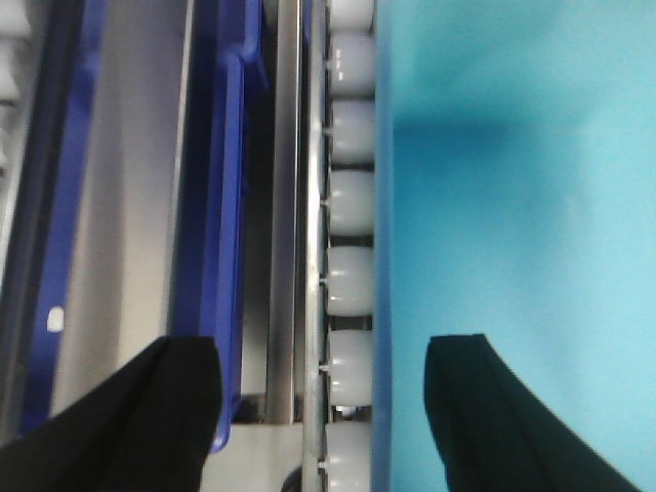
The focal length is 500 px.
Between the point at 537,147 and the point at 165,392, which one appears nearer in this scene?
the point at 165,392

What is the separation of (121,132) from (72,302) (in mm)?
69

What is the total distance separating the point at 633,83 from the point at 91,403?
0.225 meters

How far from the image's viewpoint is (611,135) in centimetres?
22.9

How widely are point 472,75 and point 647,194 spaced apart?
97mm

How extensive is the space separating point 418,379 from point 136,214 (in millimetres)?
137

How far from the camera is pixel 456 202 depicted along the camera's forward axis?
22.9 cm

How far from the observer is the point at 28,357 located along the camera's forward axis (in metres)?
0.241

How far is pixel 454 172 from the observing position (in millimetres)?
231

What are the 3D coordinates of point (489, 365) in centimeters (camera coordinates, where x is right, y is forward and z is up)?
(3.3, 9.5, -2.7)

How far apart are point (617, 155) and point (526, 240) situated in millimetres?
60

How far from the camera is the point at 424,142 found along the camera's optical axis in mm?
234

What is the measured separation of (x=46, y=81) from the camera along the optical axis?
0.256 metres

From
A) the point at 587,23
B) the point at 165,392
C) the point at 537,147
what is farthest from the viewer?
the point at 537,147

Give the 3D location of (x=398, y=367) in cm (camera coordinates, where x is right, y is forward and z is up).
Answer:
(3.9, 22.8, -6.5)

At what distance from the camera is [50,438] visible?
2.90 inches

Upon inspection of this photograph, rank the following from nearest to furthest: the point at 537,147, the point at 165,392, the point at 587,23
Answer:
the point at 165,392
the point at 587,23
the point at 537,147

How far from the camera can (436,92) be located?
0.219m

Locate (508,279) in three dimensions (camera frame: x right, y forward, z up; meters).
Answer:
(0.085, 0.219, -0.024)

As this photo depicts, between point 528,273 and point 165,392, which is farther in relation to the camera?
point 528,273

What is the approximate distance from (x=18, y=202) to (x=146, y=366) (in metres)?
0.185

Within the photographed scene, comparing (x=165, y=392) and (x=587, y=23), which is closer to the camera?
(x=165, y=392)

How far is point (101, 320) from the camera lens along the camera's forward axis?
187 mm
